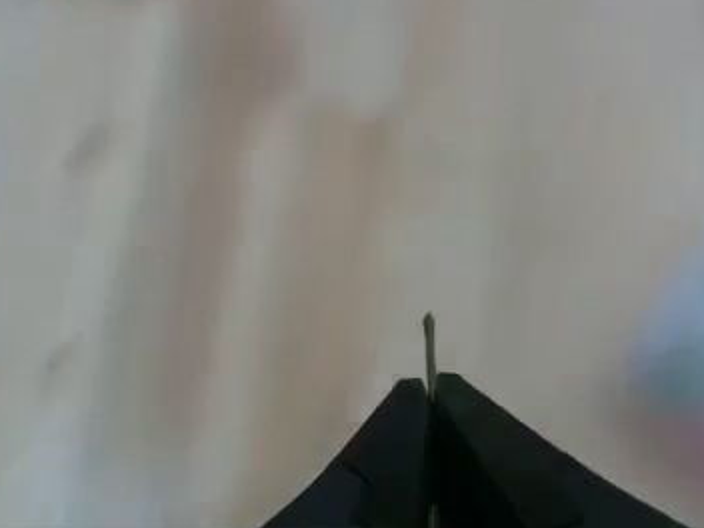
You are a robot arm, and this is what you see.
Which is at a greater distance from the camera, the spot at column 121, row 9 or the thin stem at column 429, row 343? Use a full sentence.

Given the spot at column 121, row 9 and the thin stem at column 429, row 343, the farther one from the lens is the spot at column 121, row 9.

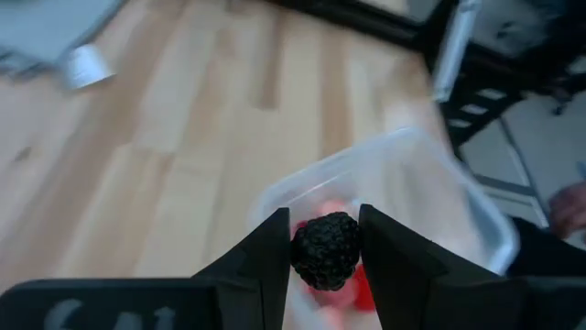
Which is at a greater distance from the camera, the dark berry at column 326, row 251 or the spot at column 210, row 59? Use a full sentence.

Given the dark berry at column 326, row 251 and the spot at column 210, row 59, the farther one from the lens is the spot at column 210, row 59.

